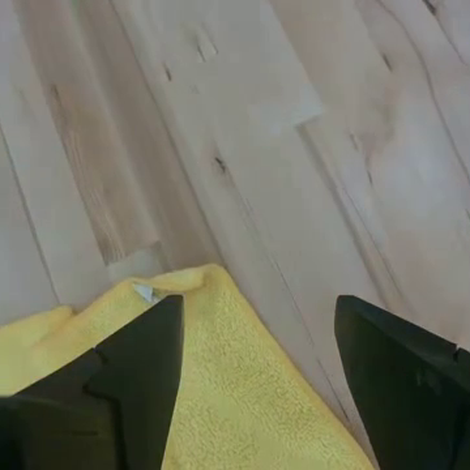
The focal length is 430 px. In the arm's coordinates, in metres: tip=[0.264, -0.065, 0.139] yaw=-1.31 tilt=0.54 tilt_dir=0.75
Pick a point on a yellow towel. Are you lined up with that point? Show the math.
Yellow towel: at (253, 422)
Spot straight below the gripper: (307, 295)
Error right in the picture ≈ -0.032 m
Error up in the picture ≈ -0.075 m
Picture right, in the arm's axes = (cos(yaw), sin(yaw)) = (cos(-1.31), sin(-1.31)) = (0.258, -0.966)
Picture up, in the arm's axes = (-sin(yaw), cos(yaw)) = (0.966, 0.258)
Move = error right × picture right + error up × picture up = -0.032 × (0.258, -0.966) + (-0.075) × (0.966, 0.258) = (-0.081, 0.012) m
New position = tip + move = (0.264, -0.065) + (-0.081, 0.012) = (0.183, -0.053) m
Distance to move = √((-0.081)² + 0.012²) = 0.082 m
Lined up (within 0.02 m)? 0.082 ≥ 0.02, so no
